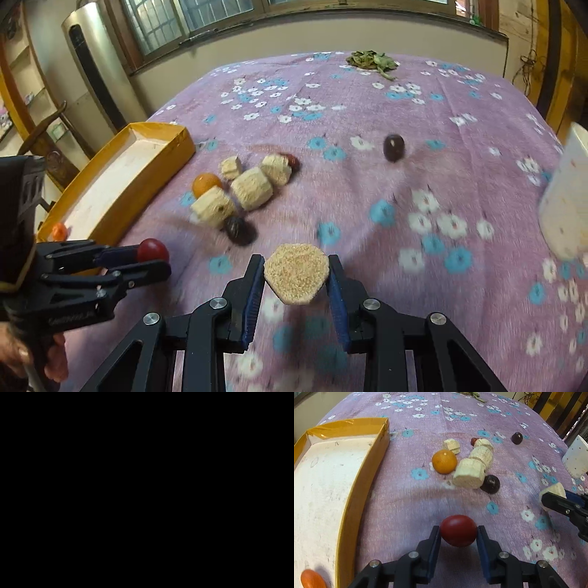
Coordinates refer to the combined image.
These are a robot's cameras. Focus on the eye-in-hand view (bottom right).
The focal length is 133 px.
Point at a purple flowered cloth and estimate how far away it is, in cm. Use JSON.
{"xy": [421, 497], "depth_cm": 15.1}
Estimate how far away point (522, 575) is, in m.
0.063
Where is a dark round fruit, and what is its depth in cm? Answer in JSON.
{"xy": [490, 483], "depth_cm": 16.3}
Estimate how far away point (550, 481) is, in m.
0.229
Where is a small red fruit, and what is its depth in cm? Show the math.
Location: (458, 530)
Endpoints: (439, 531), (477, 531)
Span in pixels = 477 − 439 = 38 px
Physical span ≈ 3.2 cm
Depth = focal length × physical span / span in pixels = 133 × 3.2 / 38 = 11.2 cm
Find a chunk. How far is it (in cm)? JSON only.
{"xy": [553, 491], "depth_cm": 13.4}
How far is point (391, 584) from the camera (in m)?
0.094
